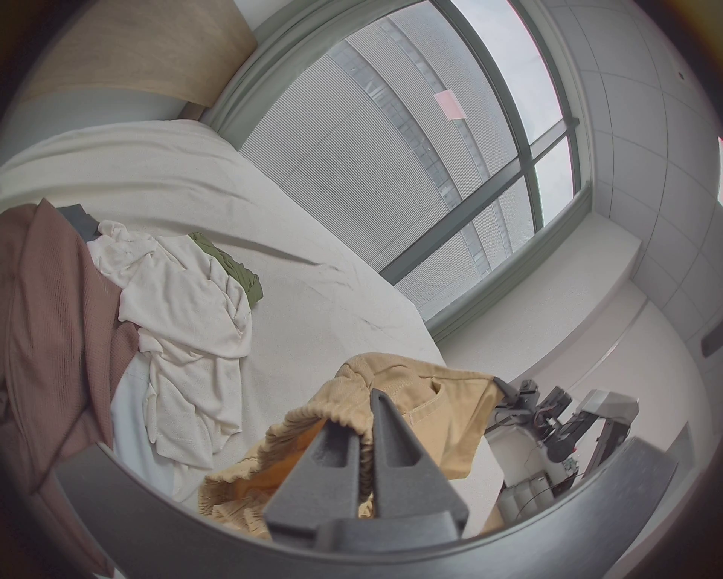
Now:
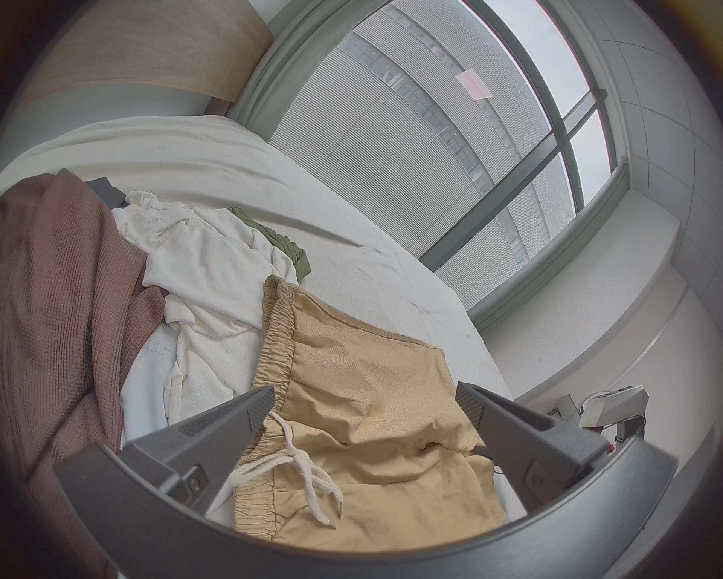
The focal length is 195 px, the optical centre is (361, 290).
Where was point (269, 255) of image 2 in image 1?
[224, 285]
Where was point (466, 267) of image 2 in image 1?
[425, 280]
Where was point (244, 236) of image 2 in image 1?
[203, 266]
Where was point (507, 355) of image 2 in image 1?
[464, 362]
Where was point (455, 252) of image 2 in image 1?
[415, 267]
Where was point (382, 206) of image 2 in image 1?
[346, 220]
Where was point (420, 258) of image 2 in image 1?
[382, 271]
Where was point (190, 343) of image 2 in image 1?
[159, 368]
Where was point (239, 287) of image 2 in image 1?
[197, 320]
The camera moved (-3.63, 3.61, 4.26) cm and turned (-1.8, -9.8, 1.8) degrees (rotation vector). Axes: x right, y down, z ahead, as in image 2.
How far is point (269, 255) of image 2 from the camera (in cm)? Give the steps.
Match in image 1: (224, 285)
Lens distortion: too large to triangulate
Estimated depth: about 24.2 cm
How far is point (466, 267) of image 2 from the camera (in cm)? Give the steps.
Match in image 1: (425, 280)
Lens distortion: too large to triangulate
Estimated depth: about 146.7 cm
